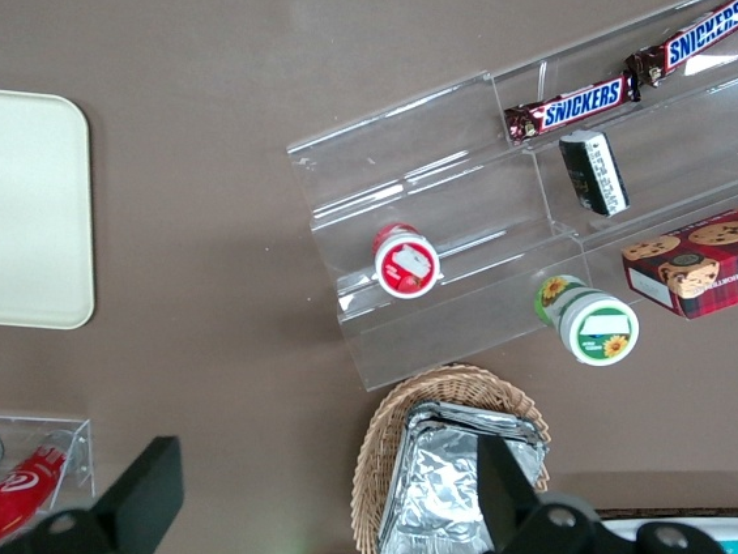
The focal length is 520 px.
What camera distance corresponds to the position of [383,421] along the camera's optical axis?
61.1 centimetres

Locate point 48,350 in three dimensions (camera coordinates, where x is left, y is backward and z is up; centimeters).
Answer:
(37.6, -61.5, -8.7)

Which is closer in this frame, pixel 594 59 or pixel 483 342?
pixel 483 342

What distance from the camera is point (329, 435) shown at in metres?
0.66

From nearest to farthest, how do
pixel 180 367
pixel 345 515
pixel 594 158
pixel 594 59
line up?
pixel 594 158 < pixel 594 59 < pixel 180 367 < pixel 345 515

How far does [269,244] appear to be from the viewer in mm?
589

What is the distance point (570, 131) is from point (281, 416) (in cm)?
46.3

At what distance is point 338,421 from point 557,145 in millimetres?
412

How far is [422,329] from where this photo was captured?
1.655 feet

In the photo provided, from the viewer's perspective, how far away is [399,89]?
1.787 ft

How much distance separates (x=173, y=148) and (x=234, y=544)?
507 millimetres

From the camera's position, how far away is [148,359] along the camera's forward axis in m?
0.62

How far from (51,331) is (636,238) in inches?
25.88

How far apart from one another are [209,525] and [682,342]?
2.086 feet

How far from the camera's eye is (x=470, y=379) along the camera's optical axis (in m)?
0.62

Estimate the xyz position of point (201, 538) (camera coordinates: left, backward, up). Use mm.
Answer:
(217, -688, -341)

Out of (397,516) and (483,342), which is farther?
(397,516)

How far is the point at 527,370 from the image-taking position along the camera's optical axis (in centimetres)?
64.0

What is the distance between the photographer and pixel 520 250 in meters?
0.59

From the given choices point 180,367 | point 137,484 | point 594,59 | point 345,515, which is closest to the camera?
point 137,484

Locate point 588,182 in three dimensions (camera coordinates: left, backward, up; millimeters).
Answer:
(-195, -460, 84)

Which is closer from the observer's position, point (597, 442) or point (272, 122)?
point (272, 122)

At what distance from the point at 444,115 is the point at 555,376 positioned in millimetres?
343
